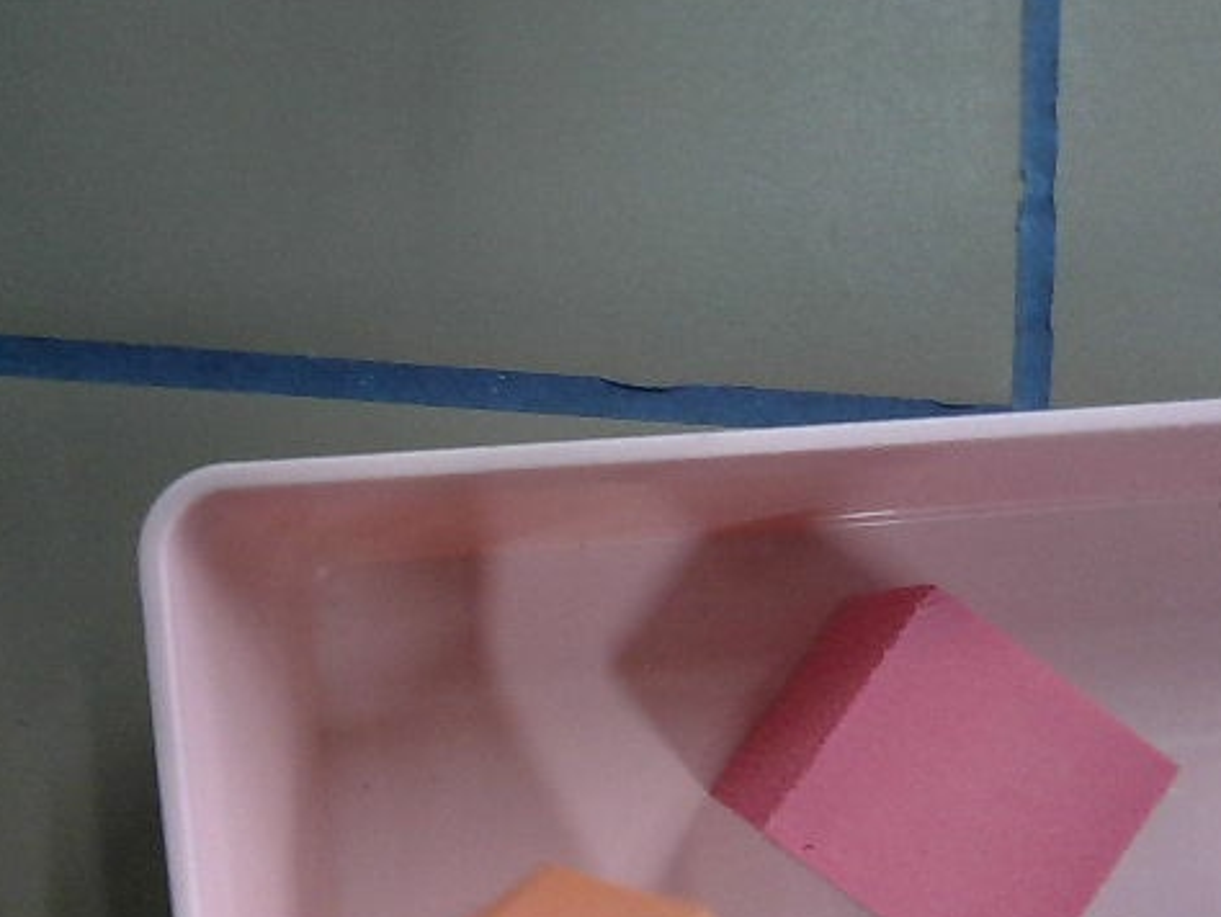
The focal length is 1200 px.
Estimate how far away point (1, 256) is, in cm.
29.3
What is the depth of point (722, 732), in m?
0.300
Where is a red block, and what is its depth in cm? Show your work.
Pixel: (923, 763)
Edges: (860, 903), (1037, 659)
Span in pixels = sqrt((1037 - 860)**2 + (903 - 659)**2) = 301 px
Real span ~ 6.1 cm
Distance from the camera = focal length * real span / span in pixels = 1200 * 6.1 / 301 = 24.3 cm
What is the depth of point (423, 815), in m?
0.296
